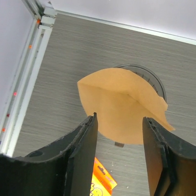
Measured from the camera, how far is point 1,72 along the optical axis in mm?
485

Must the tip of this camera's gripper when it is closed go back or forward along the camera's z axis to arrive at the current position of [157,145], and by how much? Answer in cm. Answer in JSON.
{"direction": "back", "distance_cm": 6.5}

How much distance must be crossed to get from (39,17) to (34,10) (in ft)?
0.076

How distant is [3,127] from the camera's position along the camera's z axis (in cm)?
51.7

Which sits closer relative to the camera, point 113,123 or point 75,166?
point 75,166

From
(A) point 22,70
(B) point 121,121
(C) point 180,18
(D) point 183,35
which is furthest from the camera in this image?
(A) point 22,70

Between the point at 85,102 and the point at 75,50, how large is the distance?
11.91 inches

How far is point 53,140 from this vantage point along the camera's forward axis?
0.460m

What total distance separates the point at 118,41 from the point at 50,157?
46.7 centimetres

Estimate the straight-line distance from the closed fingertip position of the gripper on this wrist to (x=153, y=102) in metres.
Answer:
0.073

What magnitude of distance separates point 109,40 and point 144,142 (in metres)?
0.417

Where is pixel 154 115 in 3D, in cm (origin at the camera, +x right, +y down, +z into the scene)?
(6.7, 2.1, 20.3)

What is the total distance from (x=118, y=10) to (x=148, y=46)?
126 millimetres

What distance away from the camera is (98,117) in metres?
0.223

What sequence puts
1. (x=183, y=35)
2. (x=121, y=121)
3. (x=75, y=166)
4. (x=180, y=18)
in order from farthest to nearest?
(x=183, y=35) > (x=180, y=18) > (x=121, y=121) > (x=75, y=166)

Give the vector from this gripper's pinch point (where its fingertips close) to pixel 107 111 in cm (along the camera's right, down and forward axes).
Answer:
(-0.7, -0.3, 7.1)

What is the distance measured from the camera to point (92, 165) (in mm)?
117

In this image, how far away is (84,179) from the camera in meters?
0.096

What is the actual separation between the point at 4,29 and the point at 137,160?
0.453 m

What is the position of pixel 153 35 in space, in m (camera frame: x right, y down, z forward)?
(0.160, -0.181, 0.488)

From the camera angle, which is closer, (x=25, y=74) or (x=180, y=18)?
(x=180, y=18)

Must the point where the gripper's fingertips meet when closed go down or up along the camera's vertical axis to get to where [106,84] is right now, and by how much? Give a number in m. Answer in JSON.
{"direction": "up", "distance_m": 0.035}

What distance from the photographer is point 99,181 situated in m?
0.394

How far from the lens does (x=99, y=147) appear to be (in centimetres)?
44.7

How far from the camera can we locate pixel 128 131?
0.701 feet

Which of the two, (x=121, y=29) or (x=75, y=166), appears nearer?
(x=75, y=166)

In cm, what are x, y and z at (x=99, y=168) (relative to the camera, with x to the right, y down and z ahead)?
(0.4, 17.3, 43.5)
